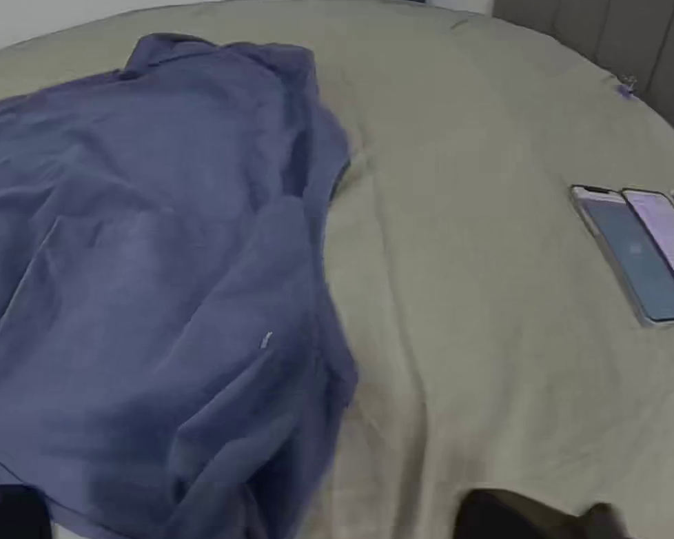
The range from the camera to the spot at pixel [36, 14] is 75.8 centimetres.
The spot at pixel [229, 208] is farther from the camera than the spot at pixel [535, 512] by 15.6 centimetres.
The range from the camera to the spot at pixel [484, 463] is 15.6 centimetres.
